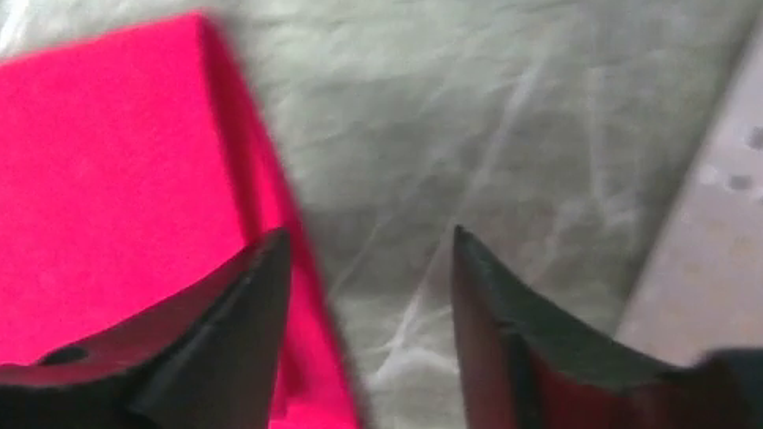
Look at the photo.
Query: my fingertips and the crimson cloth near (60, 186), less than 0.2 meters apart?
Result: Yes
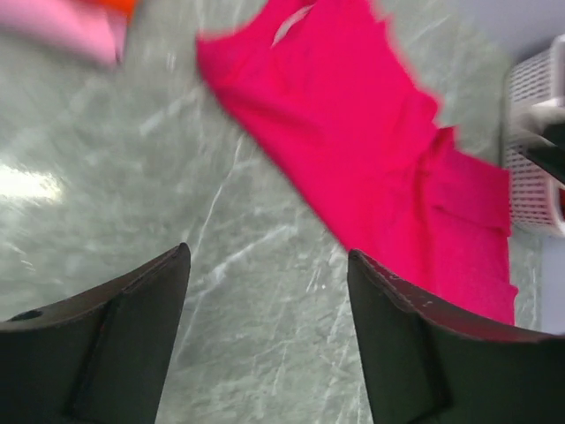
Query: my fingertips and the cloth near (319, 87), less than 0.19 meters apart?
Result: No
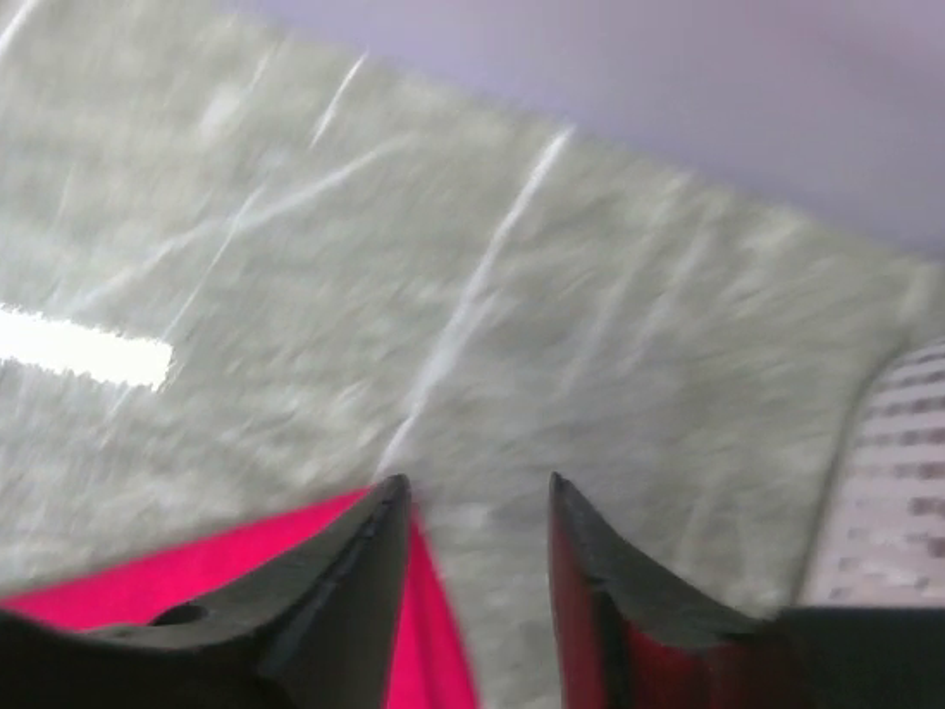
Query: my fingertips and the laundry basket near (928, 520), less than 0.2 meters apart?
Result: Yes
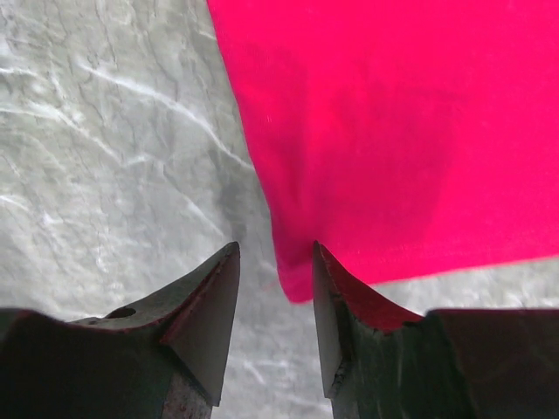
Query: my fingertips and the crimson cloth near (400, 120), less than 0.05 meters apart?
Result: No
